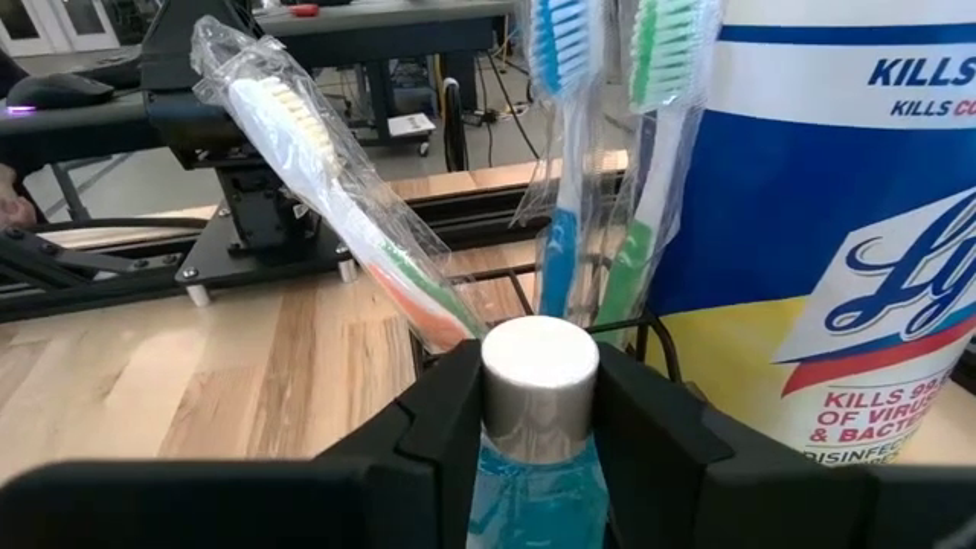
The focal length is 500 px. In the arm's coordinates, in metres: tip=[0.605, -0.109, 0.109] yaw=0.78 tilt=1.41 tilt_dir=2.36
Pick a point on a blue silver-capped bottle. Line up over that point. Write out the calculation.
Blue silver-capped bottle: pixel (537, 400)
Where the gripper would land: (534, 360)
Gap right in the picture ≈ -0.001 m
Gap up in the picture ≈ -0.020 m
Picture right, in the arm's axes = (cos(yaw), sin(yaw)) = (cos(0.78), sin(0.78)) = (0.711, 0.703)
Picture up, in the arm's axes = (-sin(yaw), cos(yaw)) = (-0.703, 0.711)
Move = gap right × picture right + gap up × picture up = -0.001 × (0.711, 0.703) + (-0.020) × (-0.703, 0.711) = (0.013, -0.015) m
Target = tip + move = (0.605, -0.109) + (0.013, -0.015) = (0.618, -0.124) m
Distance to move = √(0.013² + (-0.015)²) = 0.01985 m
Lined up before moving (within 0.02 m)? 0.01985 < 0.02, so yes
